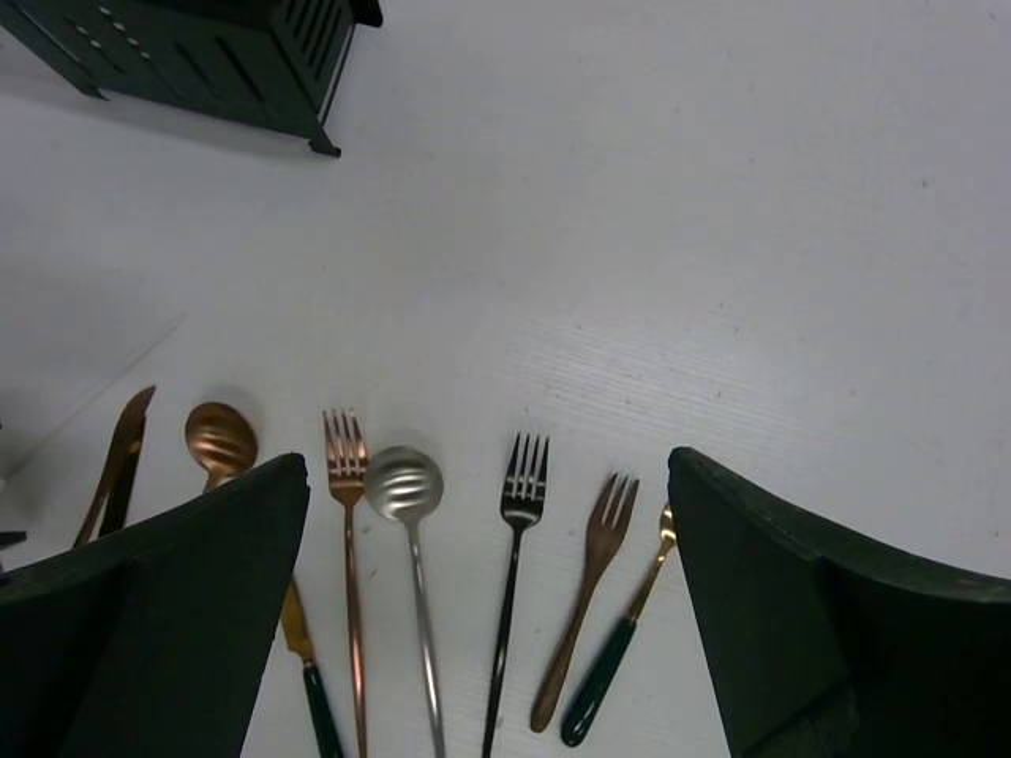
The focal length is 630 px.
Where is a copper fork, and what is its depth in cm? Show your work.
Position in the image: (345, 442)
Endpoints: (343, 412), (366, 709)
Size in pixels = √((366 − 343)² + (709 − 412)²) = 298 px
Actual size ≈ 18.4 cm
Distance from the camera = focal length × actual size / size in pixels = 630 × 18.4 / 298 = 38.9 cm
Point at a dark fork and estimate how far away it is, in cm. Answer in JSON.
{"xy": [525, 488], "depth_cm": 39.0}
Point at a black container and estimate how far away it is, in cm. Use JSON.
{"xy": [250, 62], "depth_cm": 32.8}
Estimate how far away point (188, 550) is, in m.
0.09
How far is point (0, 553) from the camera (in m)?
0.39
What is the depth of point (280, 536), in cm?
13.1
